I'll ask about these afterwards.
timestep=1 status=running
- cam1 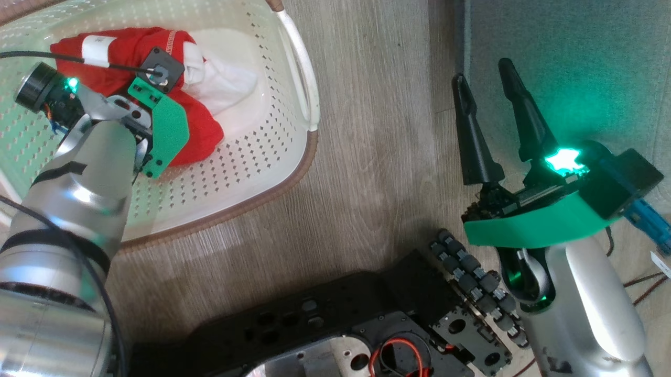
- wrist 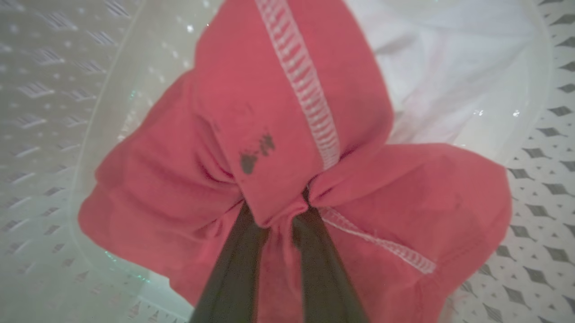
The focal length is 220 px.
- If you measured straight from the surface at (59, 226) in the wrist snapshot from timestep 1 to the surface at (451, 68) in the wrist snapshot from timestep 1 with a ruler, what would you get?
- 20.4 cm.
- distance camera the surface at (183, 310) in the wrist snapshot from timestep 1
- 14.4 cm.
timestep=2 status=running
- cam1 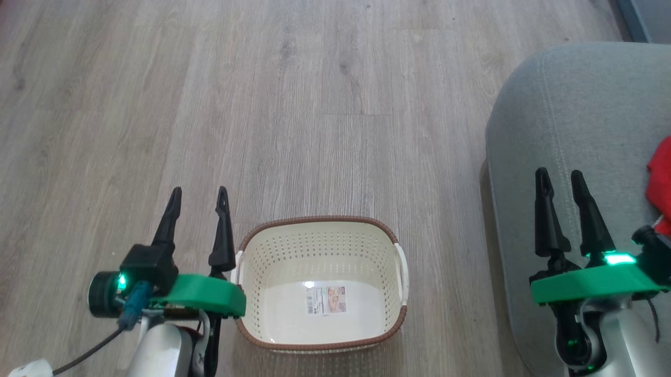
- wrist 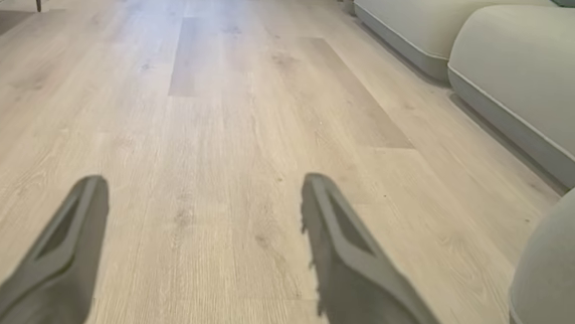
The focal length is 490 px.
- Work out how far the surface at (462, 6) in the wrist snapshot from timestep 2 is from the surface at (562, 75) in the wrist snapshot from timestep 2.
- 65.7 cm.
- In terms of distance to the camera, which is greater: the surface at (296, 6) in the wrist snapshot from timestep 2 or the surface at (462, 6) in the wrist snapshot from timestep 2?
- The surface at (296, 6) in the wrist snapshot from timestep 2.
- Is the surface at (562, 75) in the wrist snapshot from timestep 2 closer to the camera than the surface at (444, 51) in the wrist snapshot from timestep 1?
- No.
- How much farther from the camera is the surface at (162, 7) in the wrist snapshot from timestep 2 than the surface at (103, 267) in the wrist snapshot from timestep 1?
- 265.6 cm.
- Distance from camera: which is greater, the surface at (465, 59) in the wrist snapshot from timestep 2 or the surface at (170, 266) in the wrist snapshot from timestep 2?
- The surface at (465, 59) in the wrist snapshot from timestep 2.
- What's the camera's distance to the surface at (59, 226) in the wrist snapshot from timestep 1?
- 10.4 cm.
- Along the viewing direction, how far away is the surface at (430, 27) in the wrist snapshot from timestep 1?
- 9.5 cm.
